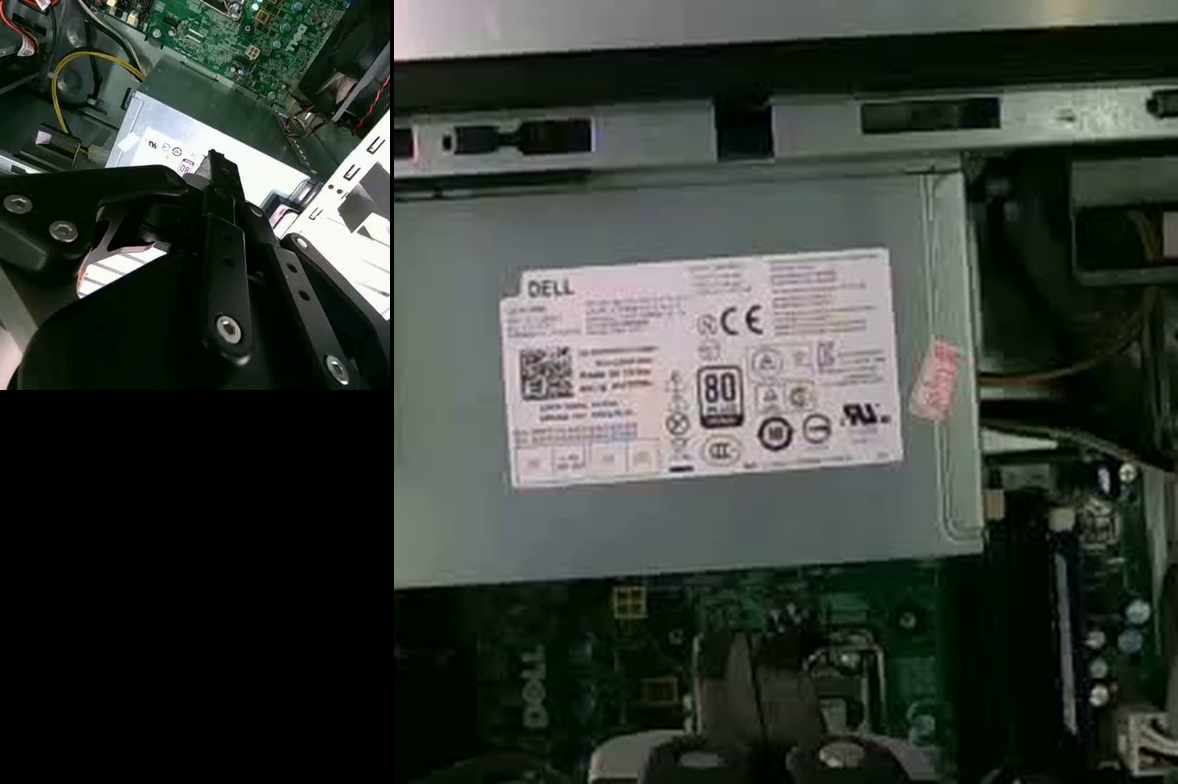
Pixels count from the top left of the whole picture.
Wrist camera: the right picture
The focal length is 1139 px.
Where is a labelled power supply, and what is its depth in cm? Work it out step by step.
Position in the image: (653, 393)
Edge pixels: (628, 187), (651, 570)
Span in the image = sqrt((651 - 628)^2 + (570 - 187)^2) = 384 px
Physical span: about 7.5 cm
Distance from the camera = focal length * physical span / span in the image = 1139 * 7.5 / 384 = 22.2 cm
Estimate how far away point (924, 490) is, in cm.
22.4
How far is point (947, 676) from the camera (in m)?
0.36
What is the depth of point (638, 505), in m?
0.22
